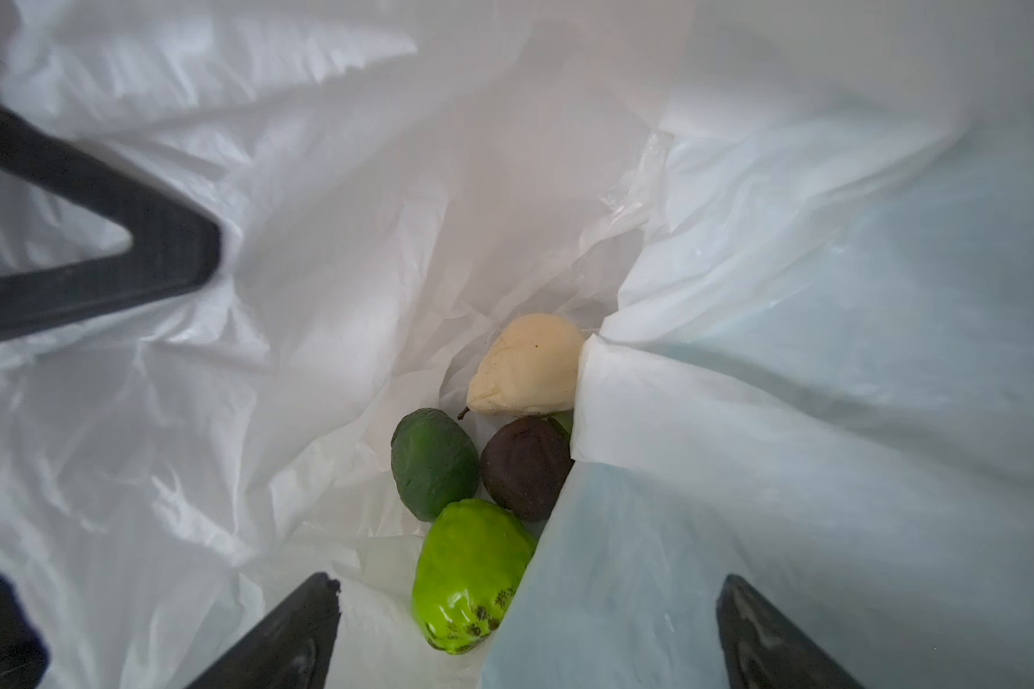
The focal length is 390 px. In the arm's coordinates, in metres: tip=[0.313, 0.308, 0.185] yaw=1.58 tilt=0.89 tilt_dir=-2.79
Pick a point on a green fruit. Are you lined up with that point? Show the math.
Green fruit: pixel (476, 552)
Where the gripper would land if lowered vertically: (617, 555)
Offset right in the image ≈ -0.070 m
Offset up in the image ≈ 0.002 m
Image right, in the arm's axes = (cos(yaw), sin(yaw)) = (cos(1.58), sin(1.58)) = (-0.009, 1.000)
Image up, in the arm's axes = (-sin(yaw), cos(yaw)) = (-1.000, -0.009)
Move = offset right × image right + offset up × image up = -0.070 × (-0.009, 1.000) + 0.002 × (-1.000, -0.009) = (-0.001, -0.070) m
New position = tip + move = (0.313, 0.308) + (-0.001, -0.070) = (0.312, 0.238) m
Length of the move = √((-0.001)² + (-0.070)²) = 0.070 m
Lined up (within 0.02 m)? 0.070 ≥ 0.02, so no
